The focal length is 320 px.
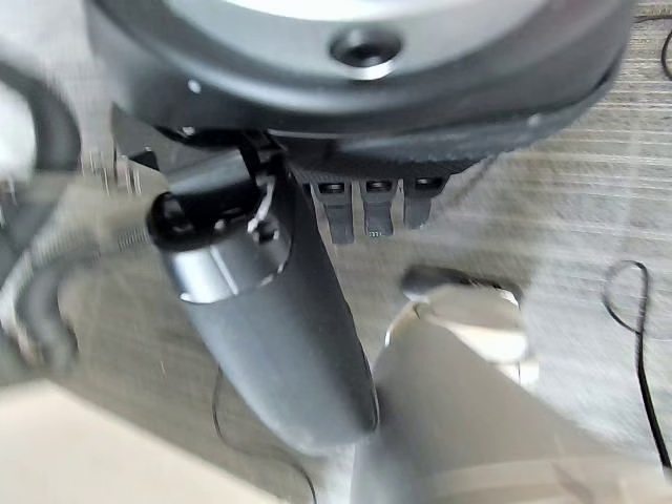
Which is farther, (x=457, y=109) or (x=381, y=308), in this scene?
(x=381, y=308)

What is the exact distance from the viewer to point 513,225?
0.535 meters

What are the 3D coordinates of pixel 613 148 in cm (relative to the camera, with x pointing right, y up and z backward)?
(43.5, 17.8, -49.1)

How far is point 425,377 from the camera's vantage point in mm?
146

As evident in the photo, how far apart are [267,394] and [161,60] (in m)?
0.075

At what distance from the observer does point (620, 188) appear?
489mm

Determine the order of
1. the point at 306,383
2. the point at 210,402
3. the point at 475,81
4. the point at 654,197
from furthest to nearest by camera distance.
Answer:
the point at 210,402 → the point at 654,197 → the point at 306,383 → the point at 475,81

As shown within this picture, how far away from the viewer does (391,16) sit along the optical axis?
0.039 m

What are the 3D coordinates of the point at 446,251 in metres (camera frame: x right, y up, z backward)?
(0.201, 0.020, -0.569)

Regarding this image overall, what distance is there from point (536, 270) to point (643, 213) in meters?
0.170

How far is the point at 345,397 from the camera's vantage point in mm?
96

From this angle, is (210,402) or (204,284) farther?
(210,402)

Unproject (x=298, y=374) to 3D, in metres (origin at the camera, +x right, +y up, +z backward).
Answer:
(-0.009, -0.029, -0.083)

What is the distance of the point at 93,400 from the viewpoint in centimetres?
87.9

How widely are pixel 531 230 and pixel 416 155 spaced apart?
55.8 centimetres

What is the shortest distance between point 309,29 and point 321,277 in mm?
52

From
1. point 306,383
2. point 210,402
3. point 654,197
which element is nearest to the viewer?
point 306,383

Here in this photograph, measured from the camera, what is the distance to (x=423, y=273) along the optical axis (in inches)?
22.95

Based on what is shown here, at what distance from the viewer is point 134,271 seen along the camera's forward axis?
829 mm

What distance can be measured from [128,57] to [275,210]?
0.033 meters

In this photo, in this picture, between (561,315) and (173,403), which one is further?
(173,403)

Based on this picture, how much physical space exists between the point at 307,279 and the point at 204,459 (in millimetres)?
878

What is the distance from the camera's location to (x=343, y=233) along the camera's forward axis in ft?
0.514
